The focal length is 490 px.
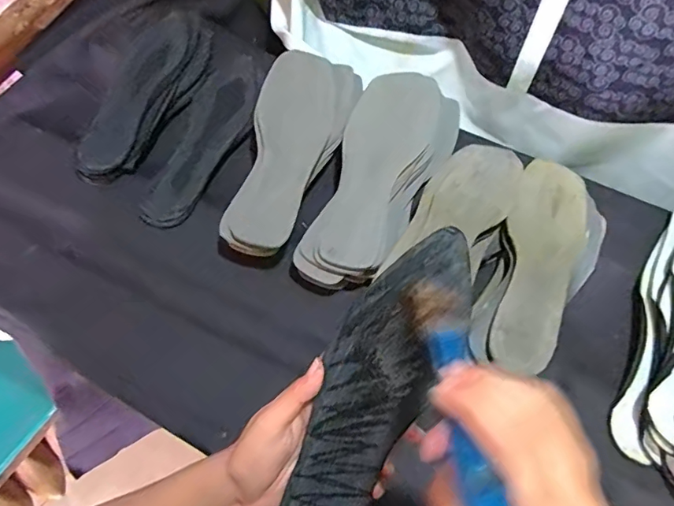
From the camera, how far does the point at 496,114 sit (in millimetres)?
765

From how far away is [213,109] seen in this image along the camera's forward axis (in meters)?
0.62

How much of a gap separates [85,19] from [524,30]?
60.9cm

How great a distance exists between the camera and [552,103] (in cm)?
70.7

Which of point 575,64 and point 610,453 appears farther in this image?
point 575,64

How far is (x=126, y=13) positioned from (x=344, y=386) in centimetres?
64.9

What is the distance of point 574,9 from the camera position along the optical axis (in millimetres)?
596

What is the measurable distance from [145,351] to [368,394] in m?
0.31

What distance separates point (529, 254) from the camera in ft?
1.68

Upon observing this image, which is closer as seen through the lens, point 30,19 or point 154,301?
point 154,301

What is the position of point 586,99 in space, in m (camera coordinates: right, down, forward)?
(0.347, -0.213, 0.674)

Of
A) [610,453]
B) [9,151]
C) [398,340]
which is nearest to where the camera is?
[398,340]

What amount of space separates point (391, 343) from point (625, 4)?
0.52 metres

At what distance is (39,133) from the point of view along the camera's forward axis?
0.60 metres

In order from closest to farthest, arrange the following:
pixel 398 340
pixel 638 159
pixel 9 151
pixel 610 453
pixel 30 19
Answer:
1. pixel 398 340
2. pixel 610 453
3. pixel 9 151
4. pixel 30 19
5. pixel 638 159

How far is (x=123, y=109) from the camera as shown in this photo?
0.60 m

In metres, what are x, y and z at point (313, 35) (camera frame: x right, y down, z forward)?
(-0.035, -0.325, 0.725)

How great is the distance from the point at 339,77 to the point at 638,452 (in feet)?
1.62

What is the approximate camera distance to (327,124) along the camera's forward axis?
0.54 metres

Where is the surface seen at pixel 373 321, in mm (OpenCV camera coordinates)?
(24, 44, 316)

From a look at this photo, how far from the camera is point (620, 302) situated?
0.53 meters

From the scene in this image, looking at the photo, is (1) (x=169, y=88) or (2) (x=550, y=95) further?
(2) (x=550, y=95)

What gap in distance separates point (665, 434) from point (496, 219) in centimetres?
24.4
